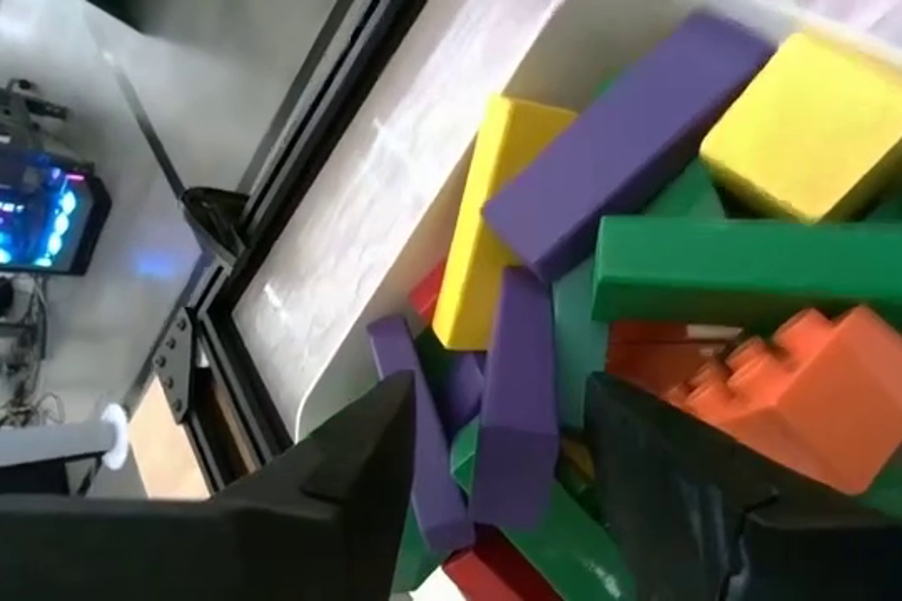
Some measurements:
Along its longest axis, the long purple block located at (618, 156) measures 7.4cm.
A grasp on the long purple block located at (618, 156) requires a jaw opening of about 2.8cm.
